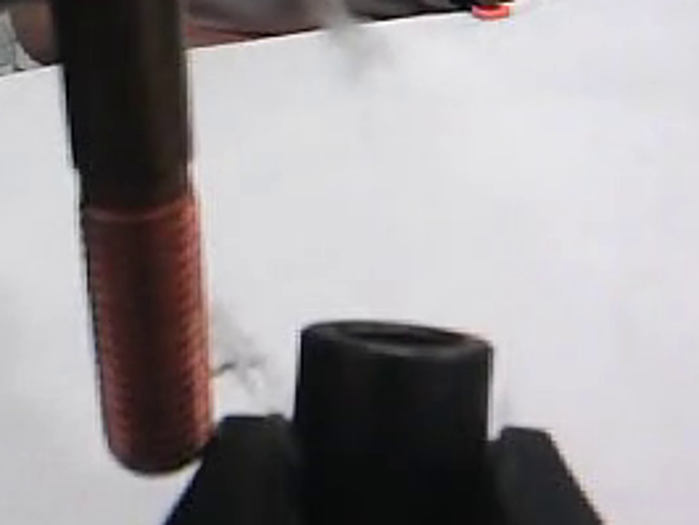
Comparing how far the surface at column 523, row 120 and the surface at column 526, row 357 are from the camera, the nearer is the surface at column 526, row 357.
The distance between the lens and the surface at column 104, row 254 is 0.105 m.
From the lens, the surface at column 48, row 463 is about 0.418 m away.
The distance between the lens and the surface at column 96, row 143 is 0.099 m.
